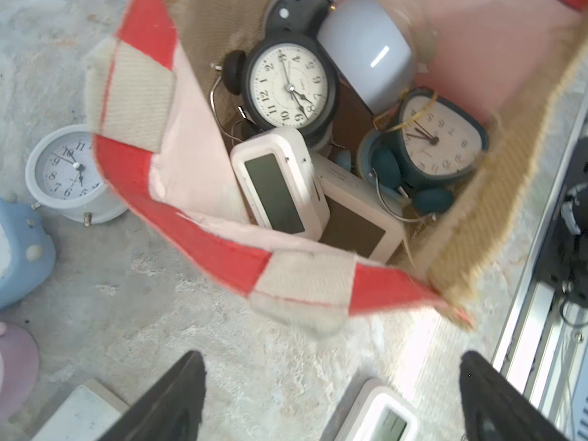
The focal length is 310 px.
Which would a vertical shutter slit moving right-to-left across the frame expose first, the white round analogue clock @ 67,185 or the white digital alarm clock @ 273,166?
The white digital alarm clock

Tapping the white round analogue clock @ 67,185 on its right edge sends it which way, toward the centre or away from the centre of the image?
Away from the centre

